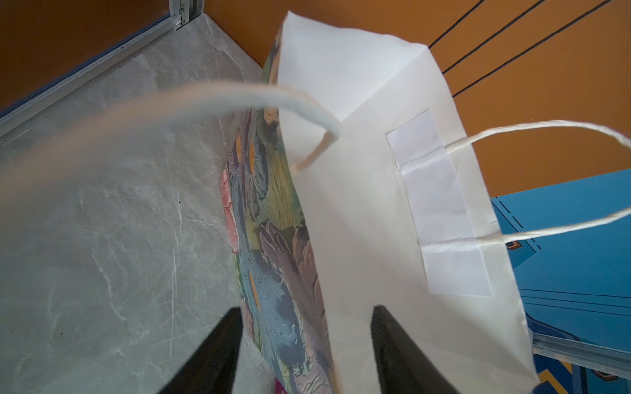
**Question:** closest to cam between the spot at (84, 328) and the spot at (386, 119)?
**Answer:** the spot at (386, 119)

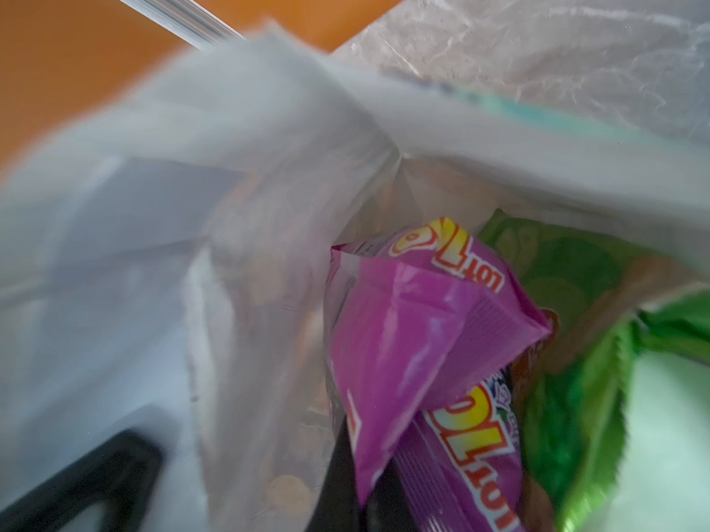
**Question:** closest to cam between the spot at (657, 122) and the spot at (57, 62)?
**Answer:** the spot at (657, 122)

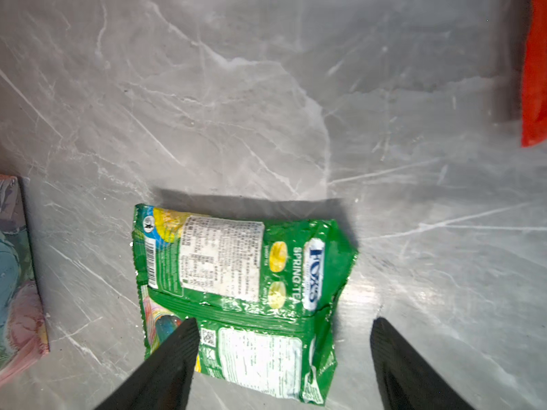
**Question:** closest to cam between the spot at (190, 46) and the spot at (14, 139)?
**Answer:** the spot at (190, 46)

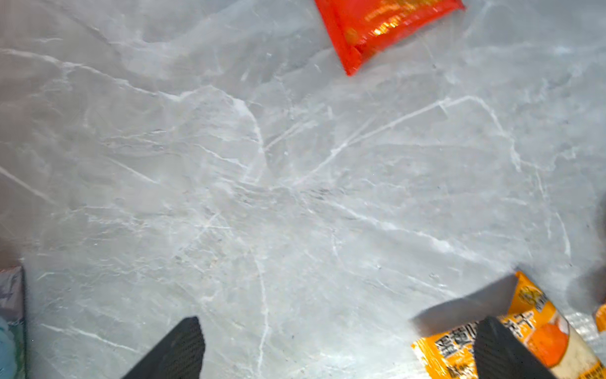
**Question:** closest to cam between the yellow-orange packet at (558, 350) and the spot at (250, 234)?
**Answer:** the yellow-orange packet at (558, 350)

